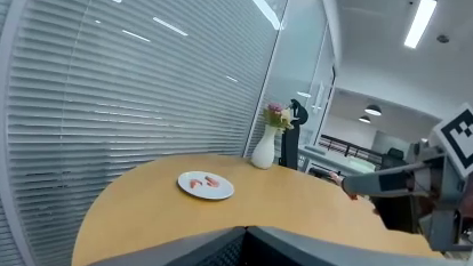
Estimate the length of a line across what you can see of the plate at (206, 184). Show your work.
Real size ≈ 16.5 cm
Opposite edges: (177, 181), (233, 190)
Size in the image = sqrt((233 - 177)^2 + (190 - 181)^2) = 57 px
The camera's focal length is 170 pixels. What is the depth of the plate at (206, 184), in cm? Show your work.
Distance = focal length * real size / size in the image = 170 * 16.5 / 57 = 49.2 cm
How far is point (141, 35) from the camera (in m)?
0.424
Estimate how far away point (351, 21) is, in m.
2.363
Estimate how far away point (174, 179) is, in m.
0.498
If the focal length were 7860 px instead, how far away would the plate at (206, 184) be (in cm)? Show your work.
Distance = focal length * real size / size in the image = 7860 * 16.5 / 57 = 2275.3 cm
